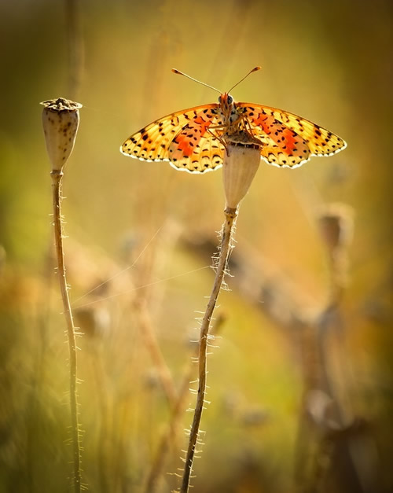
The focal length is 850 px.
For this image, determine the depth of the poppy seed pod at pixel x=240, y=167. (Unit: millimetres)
about 150 mm

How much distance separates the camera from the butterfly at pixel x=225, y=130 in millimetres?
about 161 mm

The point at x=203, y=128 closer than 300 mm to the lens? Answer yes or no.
yes

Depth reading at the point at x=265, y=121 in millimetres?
about 170 mm

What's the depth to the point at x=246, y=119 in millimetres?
about 165 mm

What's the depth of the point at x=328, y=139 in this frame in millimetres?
about 167 mm

